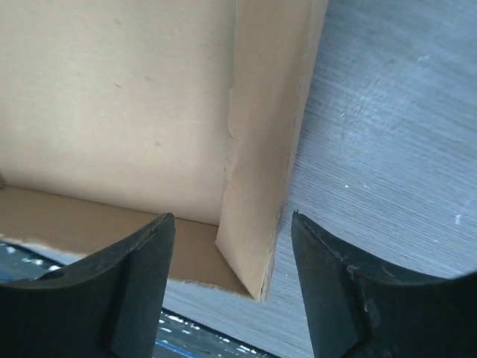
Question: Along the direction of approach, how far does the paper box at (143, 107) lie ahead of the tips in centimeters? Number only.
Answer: 8.7

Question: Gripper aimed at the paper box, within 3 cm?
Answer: No

